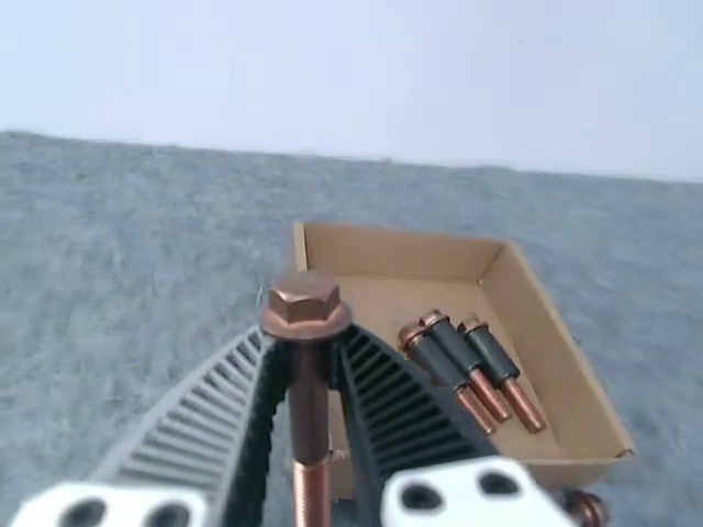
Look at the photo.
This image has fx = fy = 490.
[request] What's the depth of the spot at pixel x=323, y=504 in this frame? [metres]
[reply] 0.136 m.
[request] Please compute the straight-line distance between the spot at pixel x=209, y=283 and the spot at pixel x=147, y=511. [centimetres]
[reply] 25.5 cm.
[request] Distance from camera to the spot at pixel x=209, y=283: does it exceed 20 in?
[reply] No.
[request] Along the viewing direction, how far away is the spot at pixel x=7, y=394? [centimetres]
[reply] 23.2 cm.
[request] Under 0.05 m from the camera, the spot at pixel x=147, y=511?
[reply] No.
